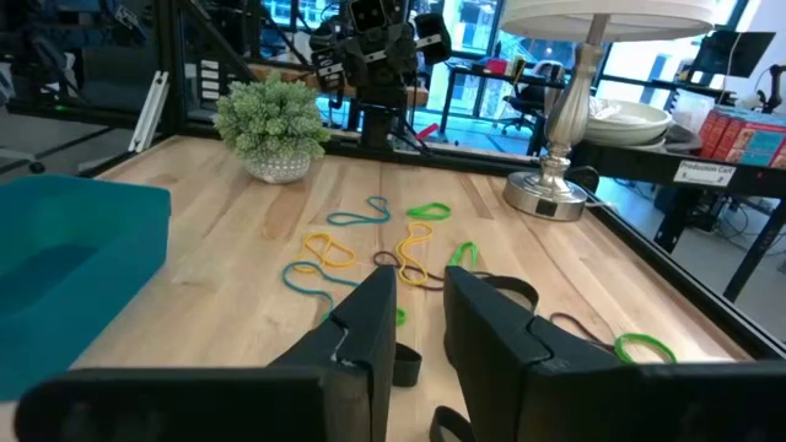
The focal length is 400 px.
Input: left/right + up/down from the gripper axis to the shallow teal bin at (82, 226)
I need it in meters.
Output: Move 0.30 m left and 0.08 m down.
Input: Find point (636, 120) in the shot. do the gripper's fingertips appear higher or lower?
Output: The gripper's fingertips are lower in the shot.
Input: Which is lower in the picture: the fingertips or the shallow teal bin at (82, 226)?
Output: In the picture, the fingertips appear lower than the shallow teal bin at (82, 226).
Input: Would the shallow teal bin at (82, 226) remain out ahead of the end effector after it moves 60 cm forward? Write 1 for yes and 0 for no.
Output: 0
